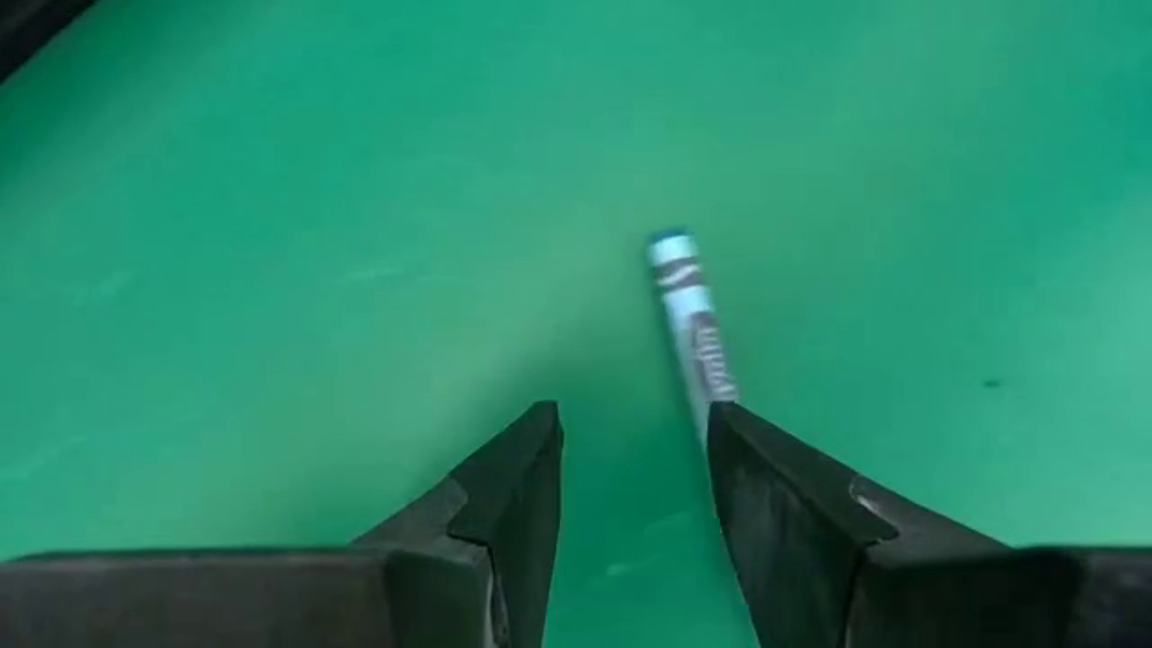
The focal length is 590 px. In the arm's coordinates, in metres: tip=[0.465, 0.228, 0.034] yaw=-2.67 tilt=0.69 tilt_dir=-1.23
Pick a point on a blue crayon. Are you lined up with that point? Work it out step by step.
Blue crayon: at (693, 337)
Where the gripper would land if lowered vertically: (618, 444)
Offset right in the image ≈ 0.016 m
Offset up in the image ≈ 0.022 m
Image right, in the arm's axes = (cos(yaw), sin(yaw)) = (cos(-2.67), sin(-2.67)) = (-0.891, -0.454)
Image up, in the arm's axes = (-sin(yaw), cos(yaw)) = (0.454, -0.891)
Move = offset right * image right + offset up * image up = 0.016 * (-0.891, -0.454) + 0.022 * (0.454, -0.891) = (-0.004, -0.027) m
Goal = tip + move = (0.465, 0.228) + (-0.004, -0.027) = (0.461, 0.201) m
Distance to move = sqrt((-0.004)^2 + (-0.027)^2) = 0.027 m
Lined up (within 0.02 m)? 0.027 >= 0.02, so no
